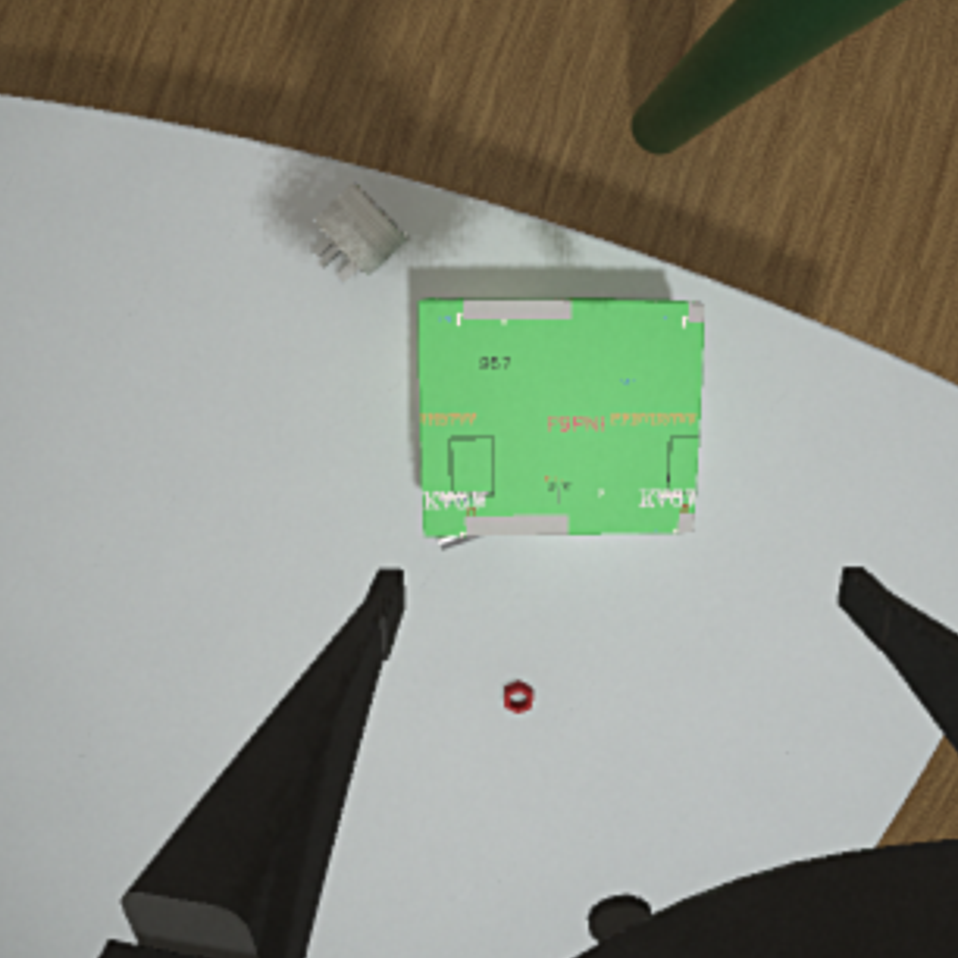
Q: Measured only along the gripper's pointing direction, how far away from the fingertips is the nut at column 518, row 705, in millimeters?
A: Roughly 292 millimeters.
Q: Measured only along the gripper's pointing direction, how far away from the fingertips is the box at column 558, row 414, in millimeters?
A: Roughly 230 millimeters.
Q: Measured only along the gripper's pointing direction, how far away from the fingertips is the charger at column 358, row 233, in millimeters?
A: Roughly 263 millimeters.
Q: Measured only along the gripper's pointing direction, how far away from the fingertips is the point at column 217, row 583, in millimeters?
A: Roughly 293 millimeters.
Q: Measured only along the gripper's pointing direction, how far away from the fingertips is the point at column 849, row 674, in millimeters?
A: Roughly 306 millimeters.
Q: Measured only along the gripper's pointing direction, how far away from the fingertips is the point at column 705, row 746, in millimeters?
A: Roughly 302 millimeters.
